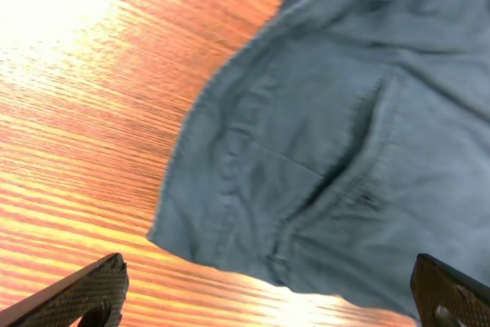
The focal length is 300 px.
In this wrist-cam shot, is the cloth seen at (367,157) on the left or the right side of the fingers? The lateral correction needed for the cloth seen at (367,157) is to the right.
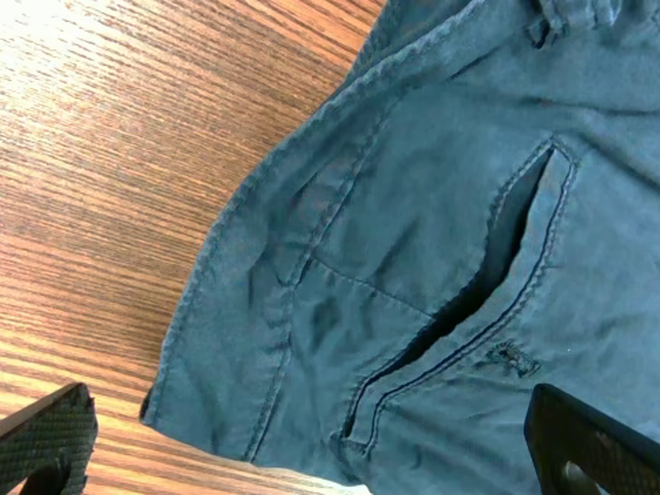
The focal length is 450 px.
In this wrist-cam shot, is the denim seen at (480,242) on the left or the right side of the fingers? The lateral correction needed for the denim seen at (480,242) is to the right.
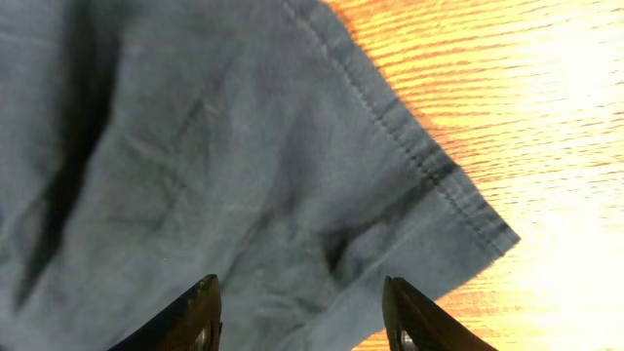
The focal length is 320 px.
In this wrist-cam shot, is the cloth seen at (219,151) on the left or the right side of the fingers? The lateral correction needed for the cloth seen at (219,151) is to the left.
